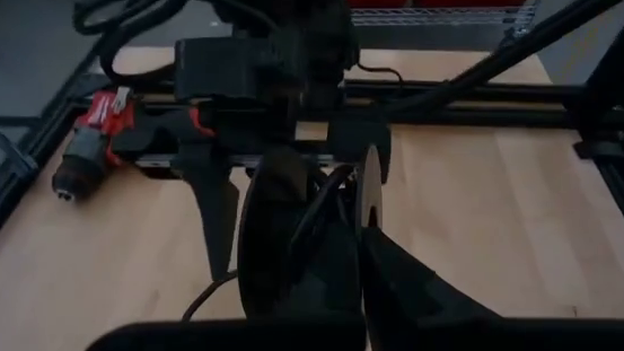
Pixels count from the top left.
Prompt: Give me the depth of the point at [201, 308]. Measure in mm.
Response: 364

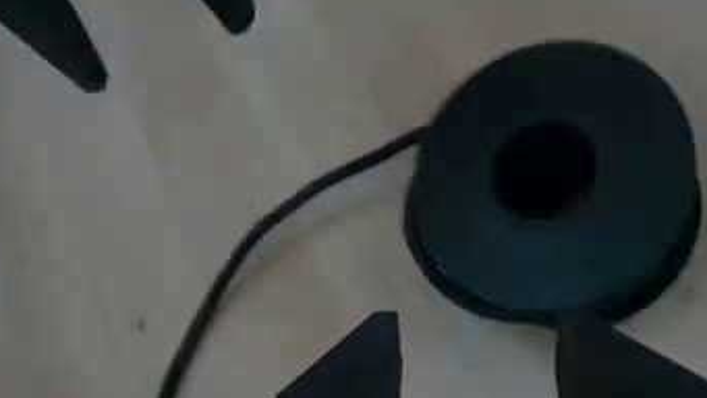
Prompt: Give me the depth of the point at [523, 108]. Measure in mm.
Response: 163

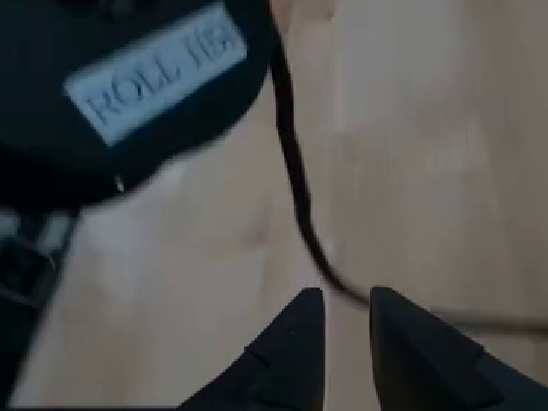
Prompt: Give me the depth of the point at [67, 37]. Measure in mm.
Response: 78

